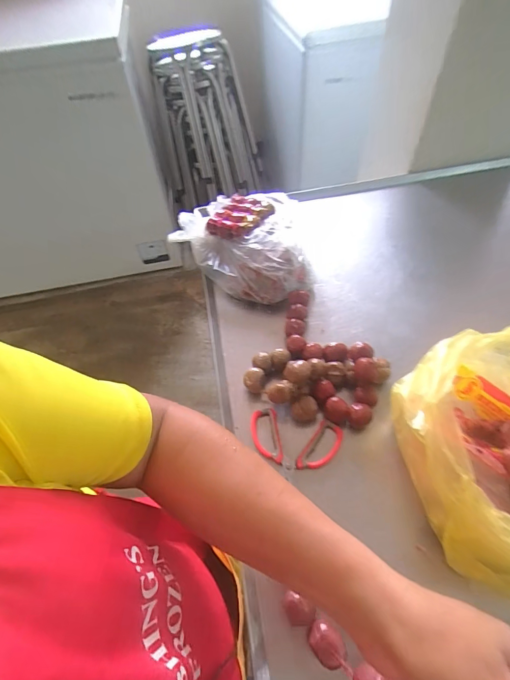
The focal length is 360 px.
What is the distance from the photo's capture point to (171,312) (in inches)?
65.68

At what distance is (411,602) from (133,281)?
1.74m

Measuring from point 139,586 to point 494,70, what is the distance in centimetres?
90.4

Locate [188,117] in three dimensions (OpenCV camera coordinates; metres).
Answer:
(-0.252, -0.846, 1.364)

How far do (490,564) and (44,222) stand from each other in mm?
1883

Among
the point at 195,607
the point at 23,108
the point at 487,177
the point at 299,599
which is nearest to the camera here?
the point at 195,607

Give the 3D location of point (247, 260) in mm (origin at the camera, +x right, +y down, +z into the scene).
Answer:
(-13, -140, 631)

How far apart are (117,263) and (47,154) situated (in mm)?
522

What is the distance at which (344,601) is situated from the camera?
0.748 ft

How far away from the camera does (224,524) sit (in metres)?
0.27

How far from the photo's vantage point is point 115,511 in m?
0.26

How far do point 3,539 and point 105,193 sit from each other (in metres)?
1.55

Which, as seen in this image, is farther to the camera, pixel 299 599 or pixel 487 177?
pixel 487 177

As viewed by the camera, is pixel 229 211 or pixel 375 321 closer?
pixel 375 321

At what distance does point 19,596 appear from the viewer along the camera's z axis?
0.16 meters

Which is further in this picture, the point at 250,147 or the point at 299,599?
the point at 250,147

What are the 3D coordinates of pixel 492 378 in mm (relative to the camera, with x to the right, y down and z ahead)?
(272, 44, 411)

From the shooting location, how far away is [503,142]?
75.6 centimetres

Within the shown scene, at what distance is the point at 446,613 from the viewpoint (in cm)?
20.9

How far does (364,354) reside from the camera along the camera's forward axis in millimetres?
524

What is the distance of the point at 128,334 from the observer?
166.1cm

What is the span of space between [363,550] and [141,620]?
148mm

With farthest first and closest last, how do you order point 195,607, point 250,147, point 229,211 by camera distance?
point 250,147
point 229,211
point 195,607
